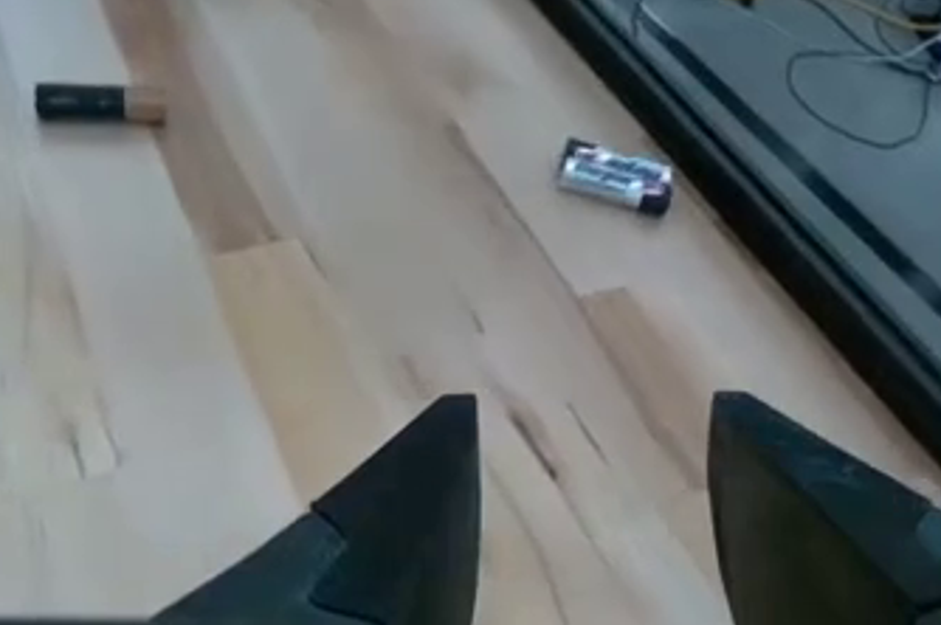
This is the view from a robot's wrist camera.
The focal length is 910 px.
- Imagine looking back at the camera from the far side of the scene. Would the small silver battery near (604, 175) be on your right or left compared to the small dark battery near (128, 105)?
= left
- Which direction, right or left, do you sweep the small dark battery near (128, 105) to get it farther from the gripper, as the camera sees it?
= left
